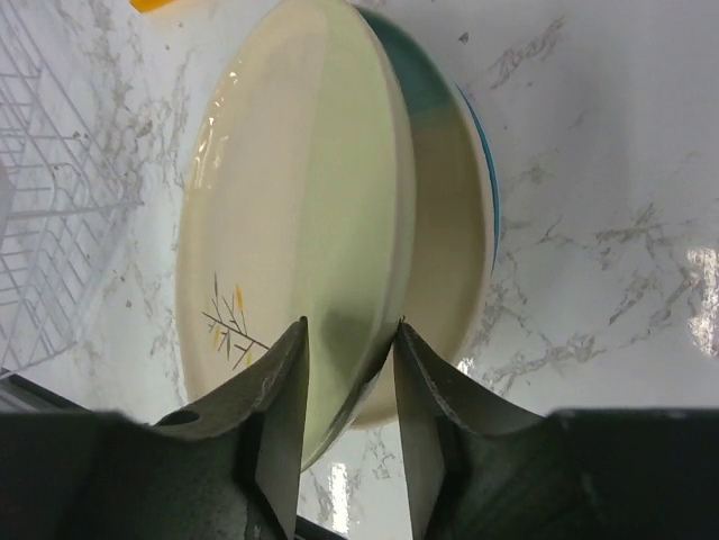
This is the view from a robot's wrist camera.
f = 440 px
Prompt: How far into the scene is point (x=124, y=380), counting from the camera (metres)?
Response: 0.453 m

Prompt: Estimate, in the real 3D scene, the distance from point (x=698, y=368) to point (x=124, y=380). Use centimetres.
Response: 47.6 cm

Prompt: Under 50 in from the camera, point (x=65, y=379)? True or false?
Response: true

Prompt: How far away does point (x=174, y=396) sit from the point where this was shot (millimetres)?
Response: 402 mm

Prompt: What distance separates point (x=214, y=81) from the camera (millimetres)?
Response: 319 mm

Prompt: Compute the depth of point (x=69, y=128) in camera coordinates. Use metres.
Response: 0.452 m

